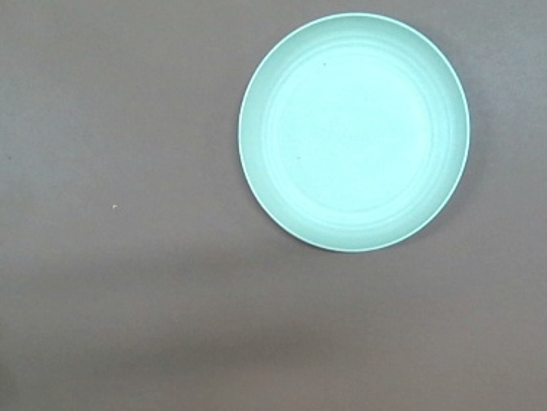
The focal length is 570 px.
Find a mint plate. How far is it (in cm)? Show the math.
Location: (352, 132)
Edges: (354, 13), (354, 251)
Size in the image = 251 − 13 = 238 px
True size ≈ 22.8 cm
Depth = focal length × true size ÷ size in the image = 570 × 22.8 ÷ 238 = 54.6 cm
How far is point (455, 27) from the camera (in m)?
0.55
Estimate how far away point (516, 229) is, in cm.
57.8
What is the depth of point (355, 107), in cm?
56.7
